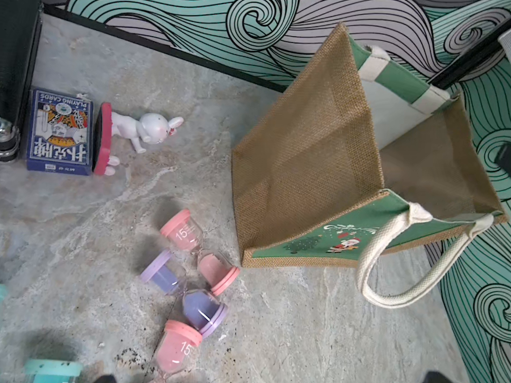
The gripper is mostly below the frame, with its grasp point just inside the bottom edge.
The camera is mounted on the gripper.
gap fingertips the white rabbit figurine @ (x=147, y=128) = 0.357 m
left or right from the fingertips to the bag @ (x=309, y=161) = right
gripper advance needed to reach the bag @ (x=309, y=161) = 0.256 m
